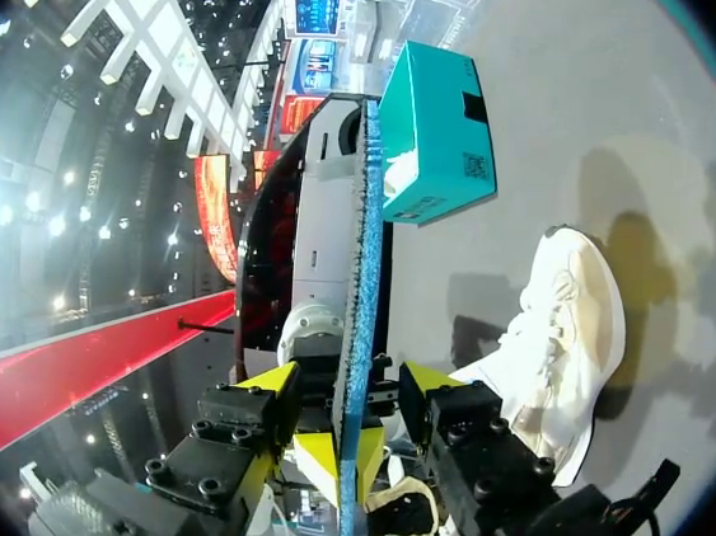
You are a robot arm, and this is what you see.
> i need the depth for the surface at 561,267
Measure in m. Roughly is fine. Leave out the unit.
0.2
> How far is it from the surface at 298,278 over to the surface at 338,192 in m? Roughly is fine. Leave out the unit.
1.0
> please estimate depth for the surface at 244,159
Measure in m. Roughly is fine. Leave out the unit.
6.4
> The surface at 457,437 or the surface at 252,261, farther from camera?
surface at 252,261
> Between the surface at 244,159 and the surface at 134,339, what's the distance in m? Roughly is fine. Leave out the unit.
5.3
